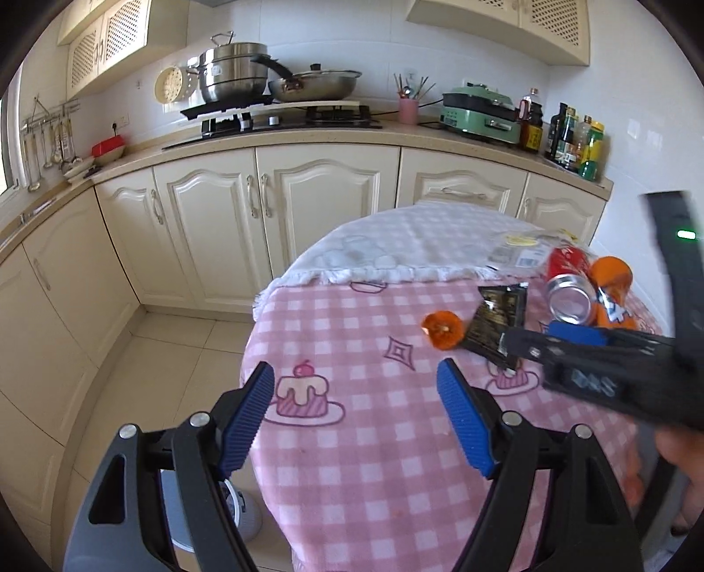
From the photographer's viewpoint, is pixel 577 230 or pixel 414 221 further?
pixel 577 230

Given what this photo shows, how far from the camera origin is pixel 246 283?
3.209 feet

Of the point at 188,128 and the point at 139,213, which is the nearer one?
the point at 139,213

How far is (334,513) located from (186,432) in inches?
3.86

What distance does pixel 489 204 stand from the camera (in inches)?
28.55

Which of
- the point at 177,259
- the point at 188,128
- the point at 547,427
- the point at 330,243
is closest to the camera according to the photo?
the point at 547,427

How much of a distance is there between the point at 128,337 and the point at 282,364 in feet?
4.489

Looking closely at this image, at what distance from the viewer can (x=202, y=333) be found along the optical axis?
3.588ft

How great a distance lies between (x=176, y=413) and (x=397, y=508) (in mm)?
1015

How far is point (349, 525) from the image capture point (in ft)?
0.346

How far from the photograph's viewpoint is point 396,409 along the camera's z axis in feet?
0.539

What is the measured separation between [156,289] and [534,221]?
5.185ft

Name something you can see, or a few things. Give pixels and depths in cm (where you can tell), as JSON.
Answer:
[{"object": "blue trash bin", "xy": [180, 513]}, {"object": "clear plastic wrapper", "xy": [524, 251]}, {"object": "pink checked tablecloth", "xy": [374, 440], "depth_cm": 14.7}]

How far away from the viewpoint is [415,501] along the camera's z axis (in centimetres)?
11.6

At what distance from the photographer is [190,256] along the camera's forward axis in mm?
901

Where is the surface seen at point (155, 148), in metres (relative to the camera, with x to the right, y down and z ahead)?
(-0.872, -0.642, 0.820)

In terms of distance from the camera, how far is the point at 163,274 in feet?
3.166

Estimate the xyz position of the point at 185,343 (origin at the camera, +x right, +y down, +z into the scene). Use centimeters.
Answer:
(-76.3, 22.3, 103.9)
